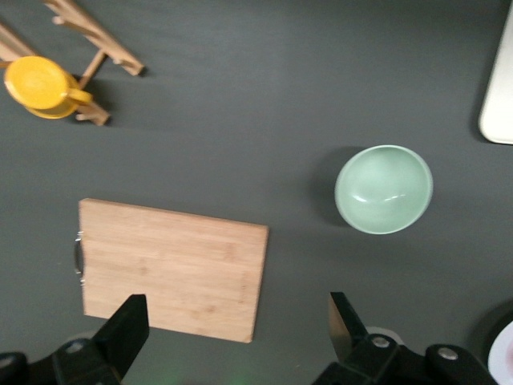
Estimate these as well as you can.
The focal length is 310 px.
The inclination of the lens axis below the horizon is 74 degrees.
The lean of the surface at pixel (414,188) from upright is 41 degrees.
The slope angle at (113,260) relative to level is 1 degree.
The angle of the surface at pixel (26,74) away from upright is 61 degrees.
